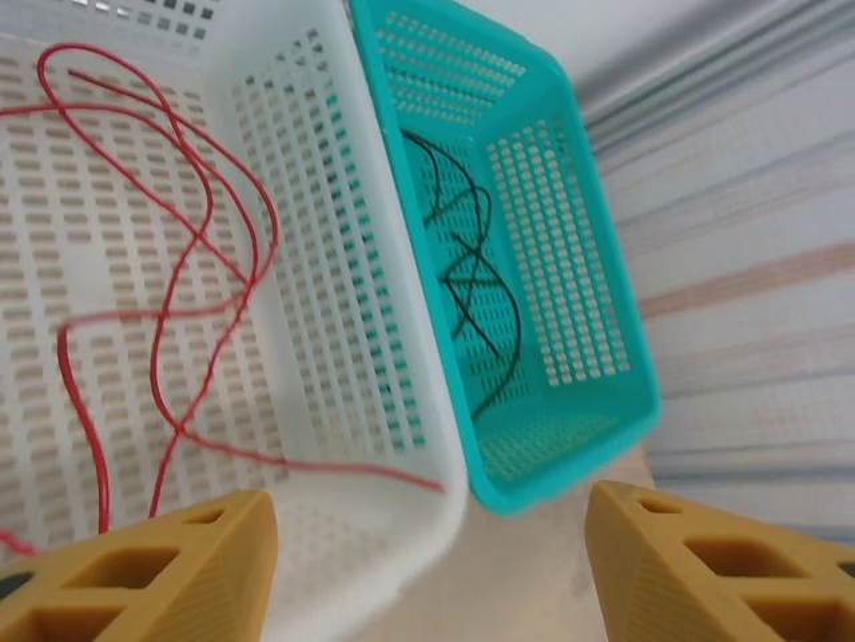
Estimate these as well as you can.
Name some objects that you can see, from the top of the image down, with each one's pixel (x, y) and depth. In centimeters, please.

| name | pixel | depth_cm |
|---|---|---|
| black wire | [461, 290] | 47.2 |
| white plastic basket | [334, 356] | 30.8 |
| teal plastic basket | [549, 375] | 50.9 |

